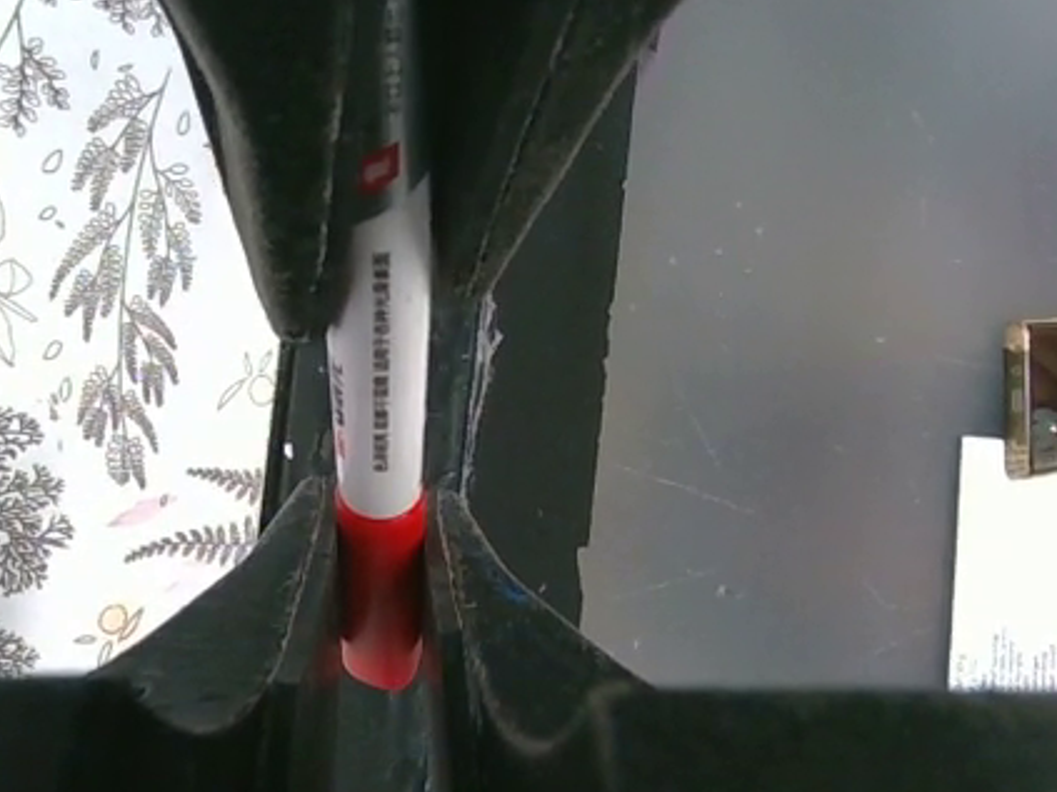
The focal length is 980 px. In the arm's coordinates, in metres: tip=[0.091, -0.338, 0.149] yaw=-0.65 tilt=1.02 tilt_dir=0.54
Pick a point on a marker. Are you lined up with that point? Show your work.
Marker: at (381, 331)
Spot straight below the gripper: (135, 470)
Gap right in the image ≈ -0.030 m (measured parallel to the ground, though from here the point appears right of the landing spot)
Gap up in the image ≈ 0.021 m
Image right, in the arm's axes = (cos(yaw), sin(yaw)) = (cos(-0.65), sin(-0.65)) = (0.796, -0.605)
Image up, in the arm's axes = (-sin(yaw), cos(yaw)) = (0.605, 0.796)
Move = gap right * image right + gap up * image up = -0.030 * (0.796, -0.605) + 0.021 * (0.605, 0.796) = (-0.011, 0.035) m
Goal = tip + move = (0.091, -0.338) + (-0.011, 0.035) = (0.080, -0.303) m
Length of the move = sqrt((-0.011)^2 + 0.035^2) = 0.037 m
Lined up (within 0.02 m)? 0.037 >= 0.02, so no
